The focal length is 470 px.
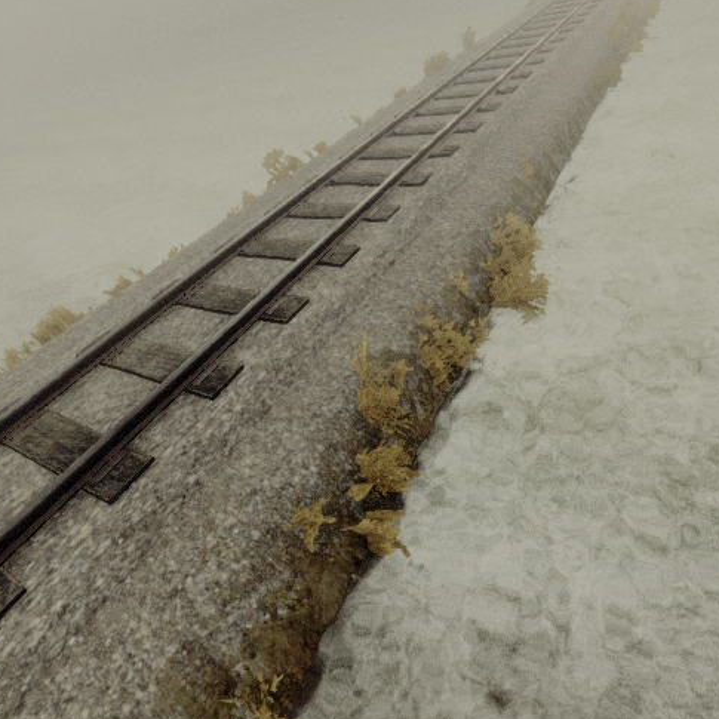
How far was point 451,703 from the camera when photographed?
10.8ft

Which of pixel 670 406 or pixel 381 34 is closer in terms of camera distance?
pixel 670 406

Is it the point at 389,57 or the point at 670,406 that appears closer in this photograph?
the point at 670,406

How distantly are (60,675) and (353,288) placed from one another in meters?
4.97

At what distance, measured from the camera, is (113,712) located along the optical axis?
2913 mm

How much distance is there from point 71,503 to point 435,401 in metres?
3.77

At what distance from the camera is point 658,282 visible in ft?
23.5

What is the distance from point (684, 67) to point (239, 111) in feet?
59.8

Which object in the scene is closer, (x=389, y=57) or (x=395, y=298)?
(x=395, y=298)

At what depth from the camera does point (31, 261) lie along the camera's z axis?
471 inches

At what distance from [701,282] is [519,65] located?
32.1ft

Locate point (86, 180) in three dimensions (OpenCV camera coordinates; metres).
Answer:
(-10.49, -6.84, 18.00)

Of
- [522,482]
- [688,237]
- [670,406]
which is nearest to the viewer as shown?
[522,482]

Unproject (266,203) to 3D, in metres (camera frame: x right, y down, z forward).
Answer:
(-1.93, -3.15, 9.75)

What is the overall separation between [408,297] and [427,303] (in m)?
0.26

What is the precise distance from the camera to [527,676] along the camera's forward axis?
3.38 meters

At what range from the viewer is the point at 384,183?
8345mm

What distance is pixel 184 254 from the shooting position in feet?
27.9

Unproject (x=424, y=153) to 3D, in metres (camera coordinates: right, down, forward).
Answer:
(1.24, -3.97, 9.50)

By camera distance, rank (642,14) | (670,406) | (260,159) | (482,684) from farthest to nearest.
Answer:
(642,14) → (260,159) → (670,406) → (482,684)

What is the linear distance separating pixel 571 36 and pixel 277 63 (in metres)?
24.6

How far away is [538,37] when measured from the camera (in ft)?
55.5
